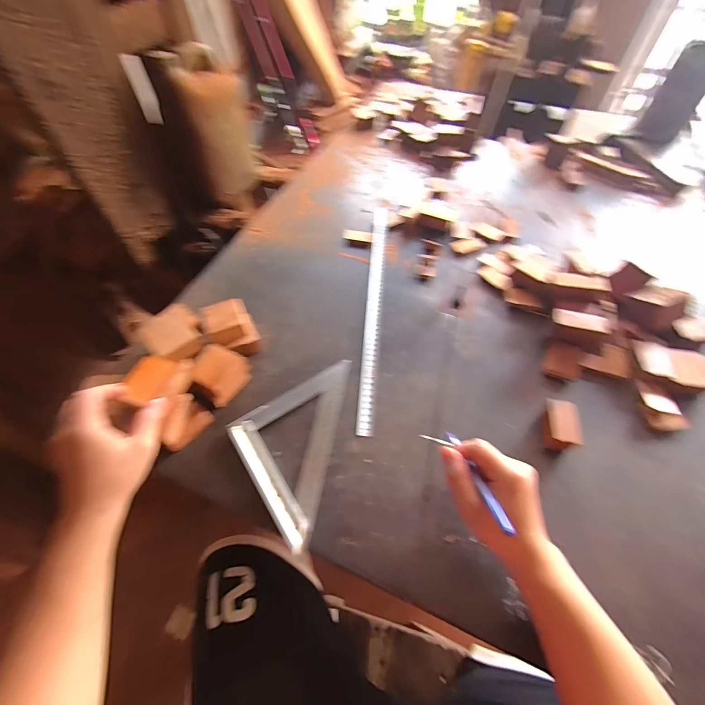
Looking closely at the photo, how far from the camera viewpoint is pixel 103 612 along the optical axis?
1.081 ft

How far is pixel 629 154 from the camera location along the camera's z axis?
33.17 inches

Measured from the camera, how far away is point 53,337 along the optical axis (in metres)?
1.101

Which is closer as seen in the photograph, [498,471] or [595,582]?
[498,471]

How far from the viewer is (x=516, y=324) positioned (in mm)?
564

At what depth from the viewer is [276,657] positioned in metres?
0.511

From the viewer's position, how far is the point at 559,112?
390mm

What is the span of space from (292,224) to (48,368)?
3.240 feet

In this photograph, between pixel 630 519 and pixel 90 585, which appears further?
pixel 630 519

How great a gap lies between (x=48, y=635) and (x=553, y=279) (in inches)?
28.66

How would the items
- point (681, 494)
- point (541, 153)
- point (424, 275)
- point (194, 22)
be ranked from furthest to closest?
point (194, 22), point (541, 153), point (424, 275), point (681, 494)

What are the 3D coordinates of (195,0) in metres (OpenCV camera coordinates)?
(-0.538, -1.207, 1.189)

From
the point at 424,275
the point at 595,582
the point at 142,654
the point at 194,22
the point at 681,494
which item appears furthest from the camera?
the point at 194,22

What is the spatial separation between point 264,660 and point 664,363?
0.709m

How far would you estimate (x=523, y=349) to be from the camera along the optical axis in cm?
53.6

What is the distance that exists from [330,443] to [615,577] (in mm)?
350

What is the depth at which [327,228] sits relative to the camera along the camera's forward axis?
715mm

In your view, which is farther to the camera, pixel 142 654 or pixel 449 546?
pixel 142 654

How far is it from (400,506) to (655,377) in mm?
398

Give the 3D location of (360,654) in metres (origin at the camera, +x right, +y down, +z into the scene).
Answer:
(0.013, 0.466, 0.536)

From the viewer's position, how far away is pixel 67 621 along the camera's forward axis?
30.1cm

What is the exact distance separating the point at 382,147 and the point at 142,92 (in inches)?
21.34

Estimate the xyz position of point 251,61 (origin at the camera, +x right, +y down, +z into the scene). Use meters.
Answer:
(-0.474, -1.368, 1.632)
